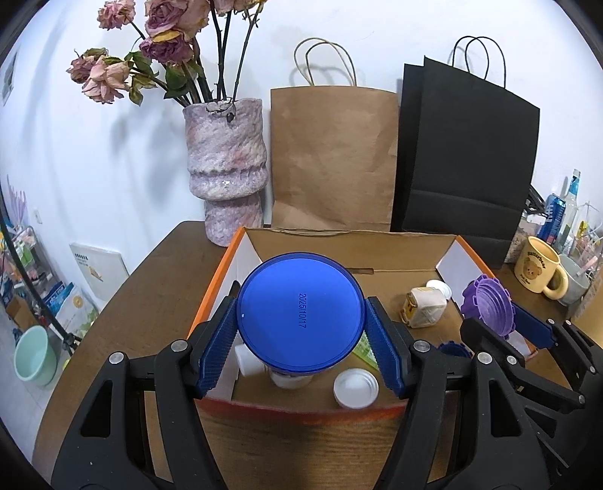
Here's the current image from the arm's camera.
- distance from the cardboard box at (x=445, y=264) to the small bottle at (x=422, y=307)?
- 13.2 cm
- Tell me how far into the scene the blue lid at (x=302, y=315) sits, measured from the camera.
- 10.5 cm
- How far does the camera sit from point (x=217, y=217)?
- 35.8 cm
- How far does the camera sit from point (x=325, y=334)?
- 10.0 cm
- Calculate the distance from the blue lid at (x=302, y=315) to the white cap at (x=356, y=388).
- 12.9 cm
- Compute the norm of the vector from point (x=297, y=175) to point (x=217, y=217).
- 14.7 cm
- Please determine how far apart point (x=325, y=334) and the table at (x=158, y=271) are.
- 32.9 cm
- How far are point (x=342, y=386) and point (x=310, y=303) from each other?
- 12.4 cm
